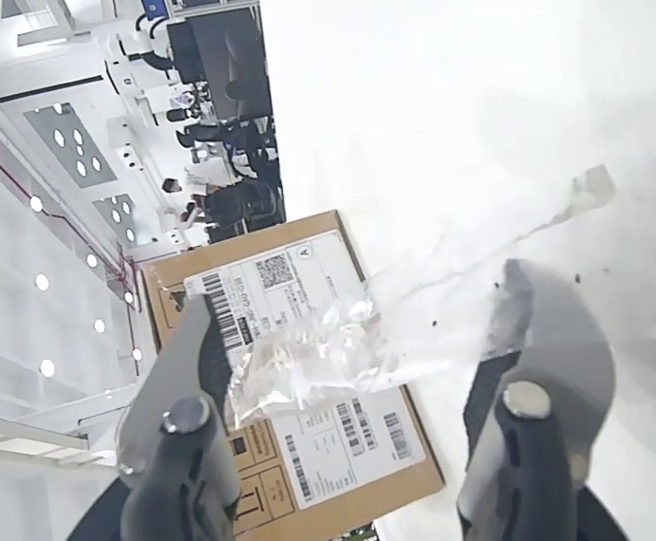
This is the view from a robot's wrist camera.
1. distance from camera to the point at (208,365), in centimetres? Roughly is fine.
10
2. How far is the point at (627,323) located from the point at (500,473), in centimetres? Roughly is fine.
5
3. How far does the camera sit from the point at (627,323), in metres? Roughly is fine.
0.10
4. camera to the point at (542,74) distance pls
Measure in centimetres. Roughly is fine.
11
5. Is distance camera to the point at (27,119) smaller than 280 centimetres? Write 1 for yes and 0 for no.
0
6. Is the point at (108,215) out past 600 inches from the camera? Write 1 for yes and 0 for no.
0
